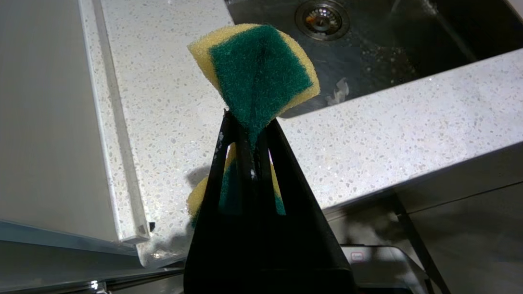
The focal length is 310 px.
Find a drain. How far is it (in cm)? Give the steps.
Location: (323, 18)
Edges: (295, 19), (349, 19)
Span in the image = 349 - 295 = 54 px
Physical span ≈ 11.2 cm
Distance = focal length * physical span / span in the image = 310 * 11.2 / 54 = 64.3 cm
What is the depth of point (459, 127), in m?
0.30
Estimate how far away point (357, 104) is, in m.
0.31
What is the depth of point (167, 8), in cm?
36.5
